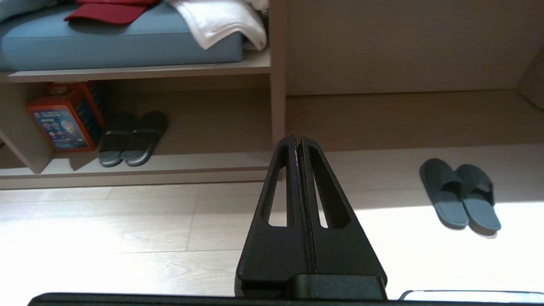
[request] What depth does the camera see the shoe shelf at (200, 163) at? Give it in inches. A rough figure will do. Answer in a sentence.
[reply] It's roughly 37 inches from the lens.
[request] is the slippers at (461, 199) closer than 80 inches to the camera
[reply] yes
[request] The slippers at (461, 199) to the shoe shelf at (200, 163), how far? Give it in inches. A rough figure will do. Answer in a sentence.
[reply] It's about 34 inches.
